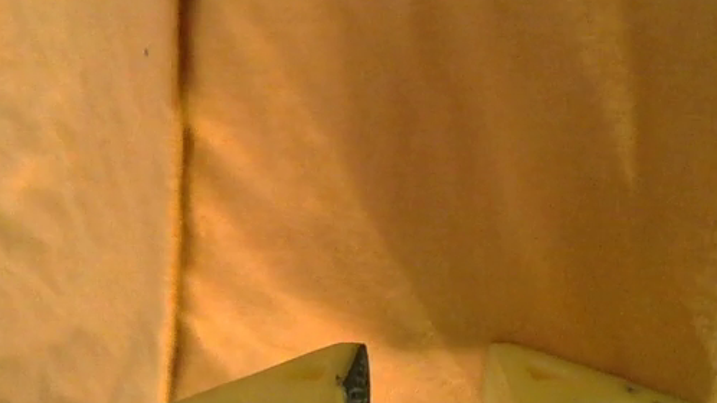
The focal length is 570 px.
- How far should the hand move laterally to line up with the orange t-shirt at (468, 94)?
- 5 mm right.
- How far is the orange t-shirt at (468, 94) from the tool's pointing line, up or down, in the wrist camera image?
A: 46 mm down B: 46 mm up
- B
- In the direction the gripper is pointing, how far off is the orange t-shirt at (468, 94)?
- 5 mm.
